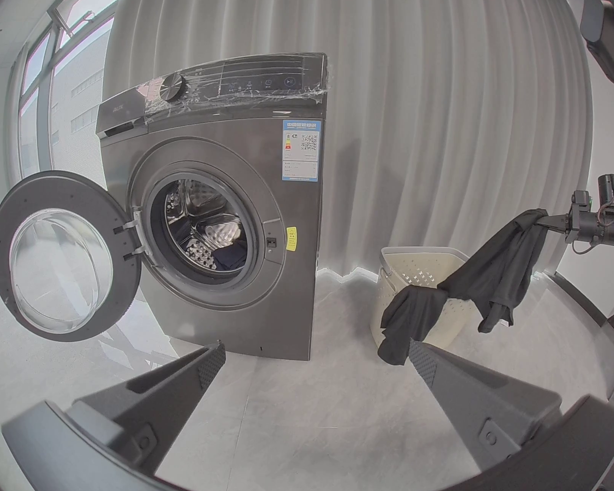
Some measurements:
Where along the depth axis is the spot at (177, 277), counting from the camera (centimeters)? Roughly 50.2 centimeters from the viewpoint.
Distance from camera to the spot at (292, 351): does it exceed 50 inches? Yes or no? No.
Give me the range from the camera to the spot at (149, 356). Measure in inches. Approximately 22.5 inches.
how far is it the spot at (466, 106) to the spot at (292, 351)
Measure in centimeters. About 132.2 centimeters, straight-line.
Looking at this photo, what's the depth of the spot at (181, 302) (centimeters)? The depth is 54.2 centimeters.
